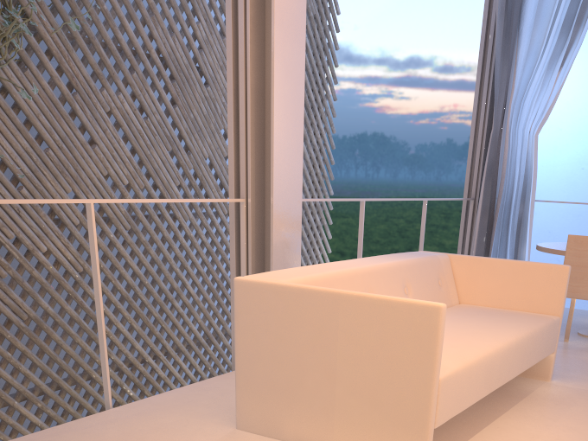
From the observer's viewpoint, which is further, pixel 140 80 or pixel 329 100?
pixel 329 100

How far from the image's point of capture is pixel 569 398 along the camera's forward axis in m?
2.00

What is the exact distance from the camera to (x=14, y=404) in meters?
3.30

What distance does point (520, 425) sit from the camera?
1.73 m

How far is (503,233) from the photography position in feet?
12.2

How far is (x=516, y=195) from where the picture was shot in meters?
3.69

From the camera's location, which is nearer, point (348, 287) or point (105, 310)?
point (348, 287)

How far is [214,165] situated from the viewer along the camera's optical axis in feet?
15.7

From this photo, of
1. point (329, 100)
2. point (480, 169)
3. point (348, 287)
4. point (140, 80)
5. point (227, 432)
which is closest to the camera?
point (227, 432)

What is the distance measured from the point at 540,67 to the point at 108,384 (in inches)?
105

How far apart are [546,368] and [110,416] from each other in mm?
1322

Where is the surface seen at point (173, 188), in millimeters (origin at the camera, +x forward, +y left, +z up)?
(4411, 674, 149)

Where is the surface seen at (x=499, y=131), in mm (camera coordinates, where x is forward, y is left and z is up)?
(3694, -966, 390)

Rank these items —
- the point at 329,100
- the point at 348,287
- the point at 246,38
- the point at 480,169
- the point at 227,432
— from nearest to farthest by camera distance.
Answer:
1. the point at 227,432
2. the point at 348,287
3. the point at 246,38
4. the point at 480,169
5. the point at 329,100

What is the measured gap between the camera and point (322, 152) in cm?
614

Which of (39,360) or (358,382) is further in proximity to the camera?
(39,360)

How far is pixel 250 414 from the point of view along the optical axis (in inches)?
64.0

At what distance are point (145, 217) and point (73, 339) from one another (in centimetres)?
92

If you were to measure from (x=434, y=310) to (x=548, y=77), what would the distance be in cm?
253

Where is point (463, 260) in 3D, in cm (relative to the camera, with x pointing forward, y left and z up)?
(234, -53, -12)

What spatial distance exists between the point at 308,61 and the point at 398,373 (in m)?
4.60

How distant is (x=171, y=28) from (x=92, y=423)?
3.09 m

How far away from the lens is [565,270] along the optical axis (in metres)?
2.16
